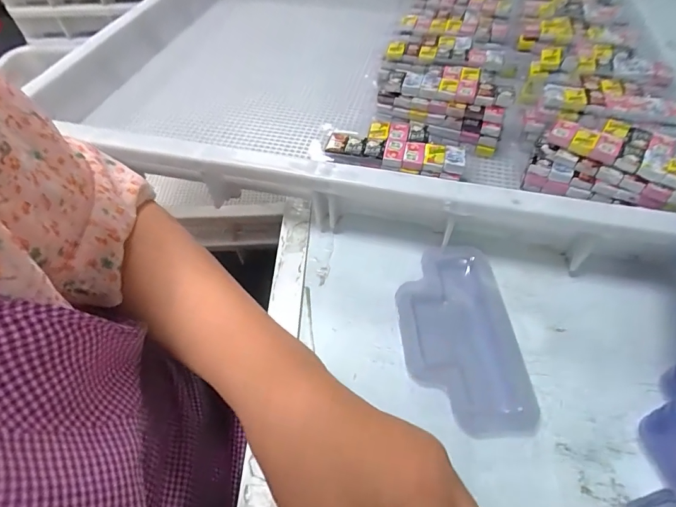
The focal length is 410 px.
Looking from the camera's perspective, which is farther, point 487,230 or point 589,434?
point 487,230

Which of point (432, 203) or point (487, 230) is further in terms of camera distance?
point (487, 230)

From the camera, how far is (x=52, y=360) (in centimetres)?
16.3

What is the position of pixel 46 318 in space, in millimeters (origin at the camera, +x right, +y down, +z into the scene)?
(-115, 26, 160)

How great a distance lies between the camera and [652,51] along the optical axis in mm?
420

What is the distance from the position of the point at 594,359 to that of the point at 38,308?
322 mm

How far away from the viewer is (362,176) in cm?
30.3

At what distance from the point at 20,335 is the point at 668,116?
46.1cm

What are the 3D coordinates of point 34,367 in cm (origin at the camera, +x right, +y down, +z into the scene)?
(-11.7, 4.4, 15.7)

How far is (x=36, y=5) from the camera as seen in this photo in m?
0.772

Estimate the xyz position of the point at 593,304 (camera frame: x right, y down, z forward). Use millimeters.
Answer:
(193, 38, 307)

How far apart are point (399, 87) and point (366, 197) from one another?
0.123 metres

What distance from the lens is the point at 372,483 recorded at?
16.3 cm

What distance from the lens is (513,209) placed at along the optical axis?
0.282m

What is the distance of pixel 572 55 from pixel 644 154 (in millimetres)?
149

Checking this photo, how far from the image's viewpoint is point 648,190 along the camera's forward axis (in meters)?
0.301

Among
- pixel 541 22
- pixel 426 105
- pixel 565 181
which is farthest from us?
pixel 541 22

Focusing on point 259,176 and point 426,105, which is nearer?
point 259,176

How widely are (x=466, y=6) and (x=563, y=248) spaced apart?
1.017ft

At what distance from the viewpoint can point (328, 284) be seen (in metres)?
0.323

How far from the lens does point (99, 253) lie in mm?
238

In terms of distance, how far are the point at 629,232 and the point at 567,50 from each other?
228 mm

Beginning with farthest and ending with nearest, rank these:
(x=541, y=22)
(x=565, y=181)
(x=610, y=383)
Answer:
(x=541, y=22)
(x=565, y=181)
(x=610, y=383)
